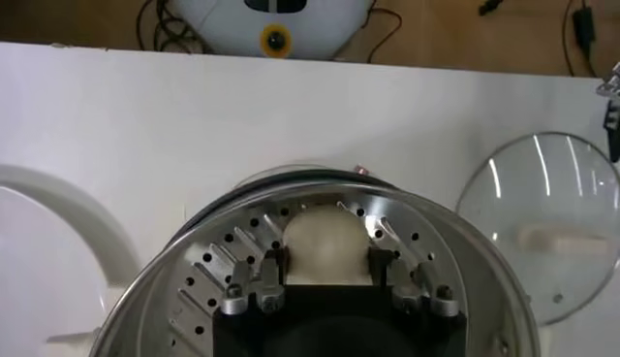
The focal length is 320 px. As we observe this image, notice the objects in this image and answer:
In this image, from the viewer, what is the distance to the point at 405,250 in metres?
0.273

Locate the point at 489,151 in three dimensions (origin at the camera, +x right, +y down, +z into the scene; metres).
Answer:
(0.244, -0.039, 0.436)

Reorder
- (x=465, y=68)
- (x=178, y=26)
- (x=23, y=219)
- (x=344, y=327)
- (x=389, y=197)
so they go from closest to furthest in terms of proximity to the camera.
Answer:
(x=344, y=327), (x=389, y=197), (x=23, y=219), (x=178, y=26), (x=465, y=68)

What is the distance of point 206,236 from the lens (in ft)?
0.792

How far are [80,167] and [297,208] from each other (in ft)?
0.910

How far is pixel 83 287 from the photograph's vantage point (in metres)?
0.359

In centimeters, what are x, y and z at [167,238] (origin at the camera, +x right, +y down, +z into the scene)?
(-17.7, 7.0, 38.2)

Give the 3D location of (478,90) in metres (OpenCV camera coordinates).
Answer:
(0.221, -0.120, 0.424)

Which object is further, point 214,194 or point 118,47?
point 118,47

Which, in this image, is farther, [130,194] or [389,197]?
[130,194]

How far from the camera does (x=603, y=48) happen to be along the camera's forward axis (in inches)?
52.22

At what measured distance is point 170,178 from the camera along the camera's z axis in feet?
1.229

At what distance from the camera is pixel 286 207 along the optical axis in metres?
0.250

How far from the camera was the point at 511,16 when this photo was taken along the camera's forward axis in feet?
4.143

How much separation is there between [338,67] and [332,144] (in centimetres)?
9.4

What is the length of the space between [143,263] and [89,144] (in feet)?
0.497

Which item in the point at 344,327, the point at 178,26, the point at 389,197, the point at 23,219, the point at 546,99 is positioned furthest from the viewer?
the point at 178,26

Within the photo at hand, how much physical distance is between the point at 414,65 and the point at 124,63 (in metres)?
1.093

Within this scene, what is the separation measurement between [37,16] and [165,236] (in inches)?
44.05

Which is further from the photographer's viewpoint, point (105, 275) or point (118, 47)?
point (118, 47)

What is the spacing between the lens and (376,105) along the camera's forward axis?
40.4 cm

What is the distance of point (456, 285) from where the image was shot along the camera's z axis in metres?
0.281

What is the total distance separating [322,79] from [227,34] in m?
0.581
